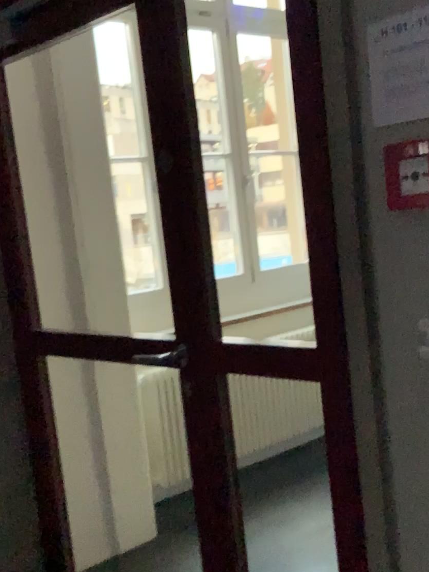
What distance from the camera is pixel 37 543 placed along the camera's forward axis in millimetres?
3256

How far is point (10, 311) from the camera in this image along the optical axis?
3.10m

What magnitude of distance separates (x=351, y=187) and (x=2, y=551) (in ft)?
7.91

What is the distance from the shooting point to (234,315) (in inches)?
183

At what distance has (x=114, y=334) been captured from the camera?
371cm

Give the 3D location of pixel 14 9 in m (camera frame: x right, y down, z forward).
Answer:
(-0.66, -0.92, 2.80)

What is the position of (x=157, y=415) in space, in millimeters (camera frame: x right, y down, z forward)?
(-277, 630, 3999)

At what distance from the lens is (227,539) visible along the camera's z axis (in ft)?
7.55

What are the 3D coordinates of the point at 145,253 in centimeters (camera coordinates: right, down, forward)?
(-38, -18, 461)

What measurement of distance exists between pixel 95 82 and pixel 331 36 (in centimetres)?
213

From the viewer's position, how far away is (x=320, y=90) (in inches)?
74.2

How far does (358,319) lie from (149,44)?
103 centimetres

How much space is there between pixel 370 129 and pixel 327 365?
55 centimetres

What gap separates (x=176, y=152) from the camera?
232cm

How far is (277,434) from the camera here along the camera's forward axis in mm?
4629

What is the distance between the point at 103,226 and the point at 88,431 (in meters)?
0.89

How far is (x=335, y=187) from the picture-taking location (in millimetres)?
1833
